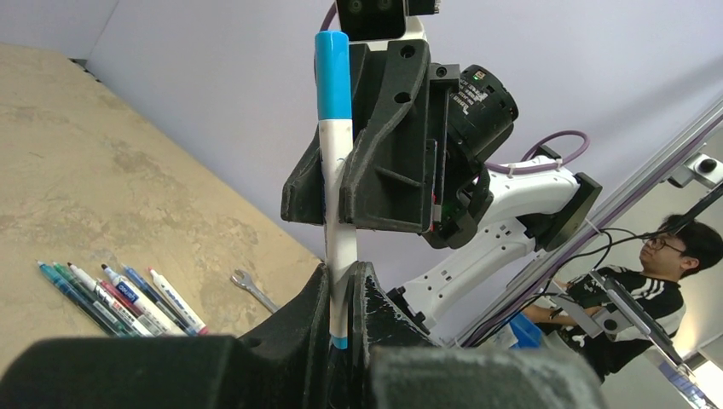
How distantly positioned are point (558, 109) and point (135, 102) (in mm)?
880

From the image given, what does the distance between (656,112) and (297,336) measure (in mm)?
856

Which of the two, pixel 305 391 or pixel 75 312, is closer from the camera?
pixel 305 391

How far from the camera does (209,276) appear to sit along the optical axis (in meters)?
0.522

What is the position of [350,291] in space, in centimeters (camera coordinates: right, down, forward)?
(-0.6, 3.2, 13.8)

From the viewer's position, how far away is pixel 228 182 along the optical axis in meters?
0.819

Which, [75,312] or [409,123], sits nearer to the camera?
[409,123]

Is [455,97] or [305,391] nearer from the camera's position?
[305,391]

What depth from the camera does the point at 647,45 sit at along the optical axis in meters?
0.661

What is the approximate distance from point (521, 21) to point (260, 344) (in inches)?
30.21

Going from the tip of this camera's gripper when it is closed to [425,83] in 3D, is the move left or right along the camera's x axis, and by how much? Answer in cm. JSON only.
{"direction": "right", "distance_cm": 3.8}

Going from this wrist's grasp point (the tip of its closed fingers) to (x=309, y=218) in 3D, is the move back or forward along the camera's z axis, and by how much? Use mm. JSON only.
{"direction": "back", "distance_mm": 19}

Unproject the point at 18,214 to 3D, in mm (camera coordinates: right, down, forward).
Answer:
(-381, 7, 395)

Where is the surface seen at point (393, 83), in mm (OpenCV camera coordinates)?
(13, -60, 177)

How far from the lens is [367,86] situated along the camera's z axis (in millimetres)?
192

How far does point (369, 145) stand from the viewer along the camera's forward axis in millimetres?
145

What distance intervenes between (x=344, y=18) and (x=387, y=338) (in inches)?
7.88

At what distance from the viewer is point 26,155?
0.463 metres

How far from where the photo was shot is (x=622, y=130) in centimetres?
70.4

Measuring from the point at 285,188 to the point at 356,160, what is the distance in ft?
0.095

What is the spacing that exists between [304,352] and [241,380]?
1.40 inches

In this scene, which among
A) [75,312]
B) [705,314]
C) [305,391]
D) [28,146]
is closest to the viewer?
[305,391]

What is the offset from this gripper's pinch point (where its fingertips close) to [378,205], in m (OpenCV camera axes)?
(0.013, -0.025, 0.008)

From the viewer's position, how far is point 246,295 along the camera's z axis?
54.5 cm

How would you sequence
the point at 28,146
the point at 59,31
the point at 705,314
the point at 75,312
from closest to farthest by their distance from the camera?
the point at 75,312 → the point at 28,146 → the point at 59,31 → the point at 705,314

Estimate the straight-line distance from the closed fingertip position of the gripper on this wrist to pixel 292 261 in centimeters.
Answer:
57.9

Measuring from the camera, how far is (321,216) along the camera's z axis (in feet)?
0.438
